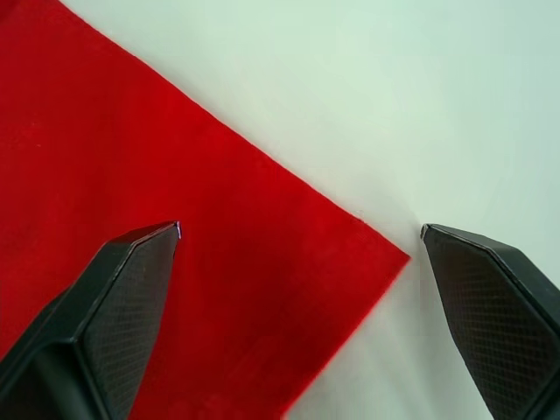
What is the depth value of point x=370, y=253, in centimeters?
10.1cm
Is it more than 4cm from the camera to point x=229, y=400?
yes
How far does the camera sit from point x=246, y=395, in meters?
0.090m
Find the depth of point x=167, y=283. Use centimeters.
8.8cm
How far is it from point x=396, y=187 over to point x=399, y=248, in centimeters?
1.9cm
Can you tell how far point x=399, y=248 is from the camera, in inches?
4.0in
